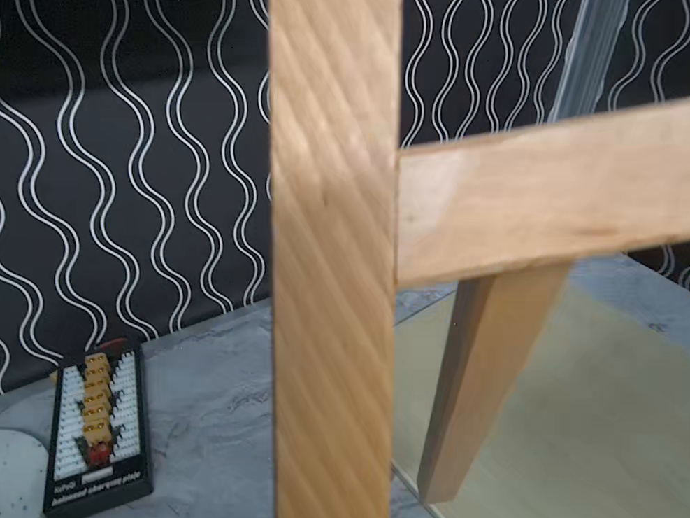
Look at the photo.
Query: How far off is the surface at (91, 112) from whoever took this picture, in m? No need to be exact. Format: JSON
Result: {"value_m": 0.35}
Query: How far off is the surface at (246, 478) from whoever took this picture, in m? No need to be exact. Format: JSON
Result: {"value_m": 0.34}
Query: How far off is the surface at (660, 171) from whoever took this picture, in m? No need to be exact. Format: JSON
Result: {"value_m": 0.07}
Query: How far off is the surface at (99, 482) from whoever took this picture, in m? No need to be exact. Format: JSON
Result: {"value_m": 0.31}
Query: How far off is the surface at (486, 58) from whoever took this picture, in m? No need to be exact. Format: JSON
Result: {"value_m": 0.55}
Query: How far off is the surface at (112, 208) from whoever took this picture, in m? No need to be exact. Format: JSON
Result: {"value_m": 0.39}
